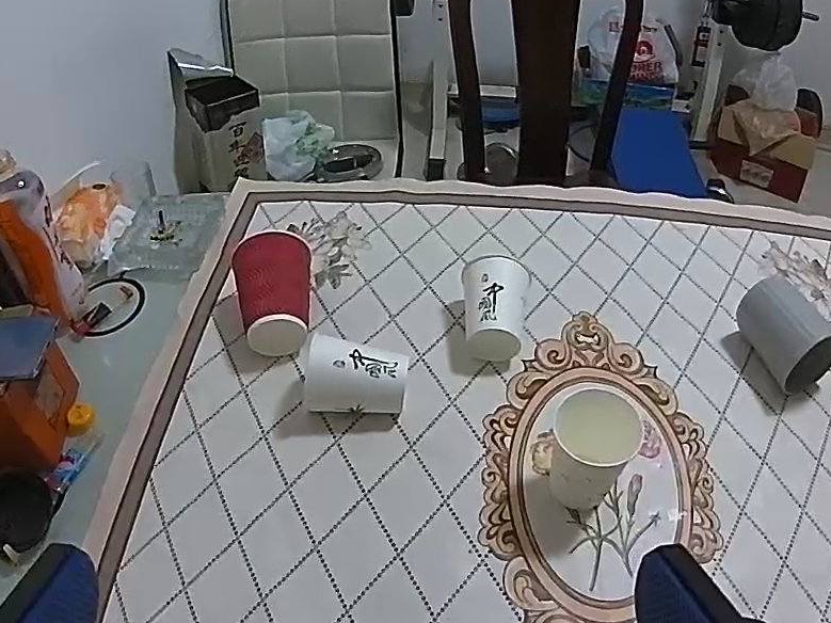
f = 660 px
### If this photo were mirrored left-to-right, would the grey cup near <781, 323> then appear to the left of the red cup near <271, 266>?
Yes

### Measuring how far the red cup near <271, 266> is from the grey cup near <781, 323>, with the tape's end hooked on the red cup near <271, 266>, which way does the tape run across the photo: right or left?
Right

